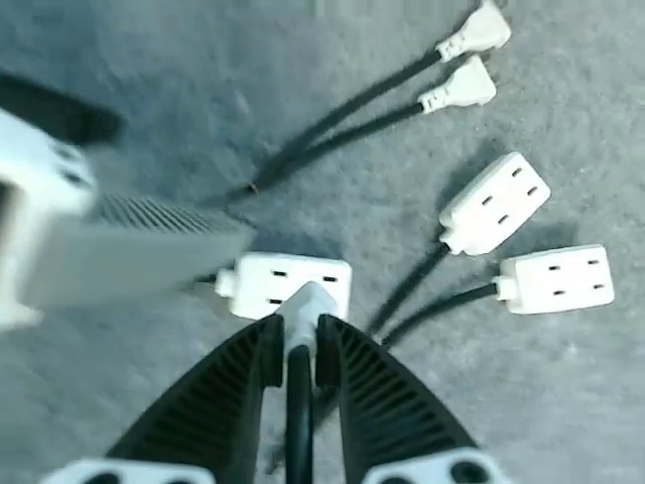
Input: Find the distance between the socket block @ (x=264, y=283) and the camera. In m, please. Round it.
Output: 0.20m
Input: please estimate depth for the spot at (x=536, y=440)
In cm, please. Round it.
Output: 23cm
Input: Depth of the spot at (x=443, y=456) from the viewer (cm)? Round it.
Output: 8cm
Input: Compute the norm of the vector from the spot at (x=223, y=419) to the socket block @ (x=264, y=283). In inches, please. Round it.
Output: 4in
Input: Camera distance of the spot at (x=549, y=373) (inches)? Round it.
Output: 9in
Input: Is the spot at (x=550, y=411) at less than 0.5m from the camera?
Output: yes
